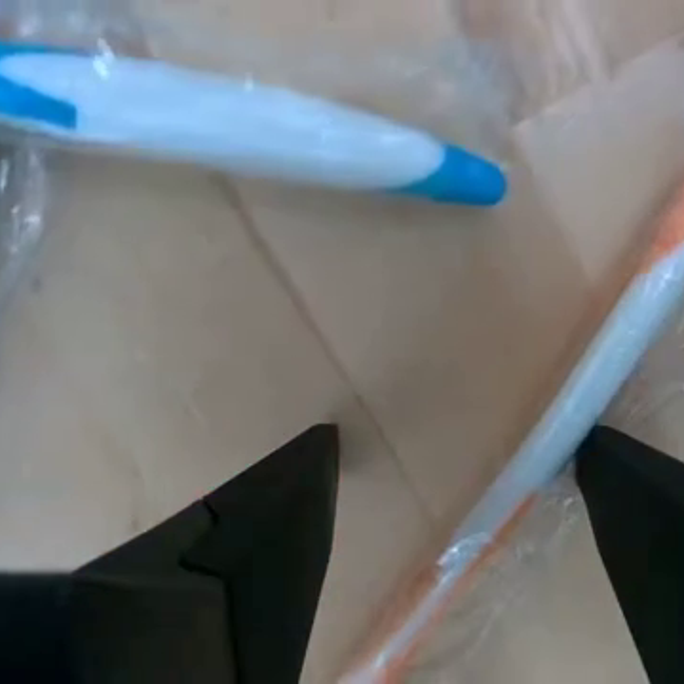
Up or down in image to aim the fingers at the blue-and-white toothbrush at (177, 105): up
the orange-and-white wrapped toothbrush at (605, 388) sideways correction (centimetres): right by 2.0
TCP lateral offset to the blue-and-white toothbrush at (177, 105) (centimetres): left by 3.8
